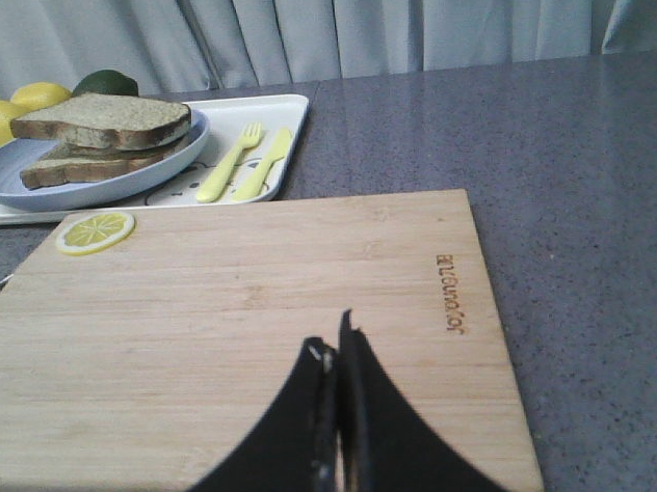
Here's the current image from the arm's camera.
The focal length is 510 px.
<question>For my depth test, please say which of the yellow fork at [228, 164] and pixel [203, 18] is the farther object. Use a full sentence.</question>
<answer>Comparing the yellow fork at [228, 164] with pixel [203, 18], the object at greater depth is pixel [203, 18].</answer>
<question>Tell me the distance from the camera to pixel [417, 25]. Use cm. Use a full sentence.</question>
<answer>The depth at pixel [417, 25] is 67.2 cm.</answer>
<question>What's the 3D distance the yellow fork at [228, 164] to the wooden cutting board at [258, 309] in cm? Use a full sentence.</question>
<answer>In the real scene, the yellow fork at [228, 164] and the wooden cutting board at [258, 309] are separated by 22.5 cm, point to point.</answer>
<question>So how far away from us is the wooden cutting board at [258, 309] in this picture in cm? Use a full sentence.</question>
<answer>Along the camera's viewing axis, the wooden cutting board at [258, 309] is 30.8 cm out.</answer>
